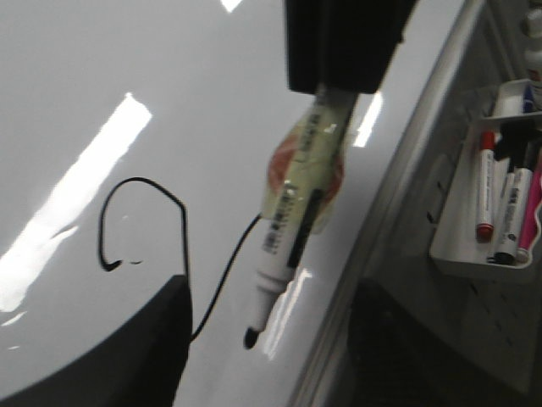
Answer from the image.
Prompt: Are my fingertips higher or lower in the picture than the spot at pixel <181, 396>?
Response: Higher.

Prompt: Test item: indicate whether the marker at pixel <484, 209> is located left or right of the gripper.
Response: Right.

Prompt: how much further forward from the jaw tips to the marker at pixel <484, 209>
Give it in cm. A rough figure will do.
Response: ~27 cm.

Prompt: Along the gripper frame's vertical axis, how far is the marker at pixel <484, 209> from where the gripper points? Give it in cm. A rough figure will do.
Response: Down by 9 cm.

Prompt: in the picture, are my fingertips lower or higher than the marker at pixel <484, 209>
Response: Lower.

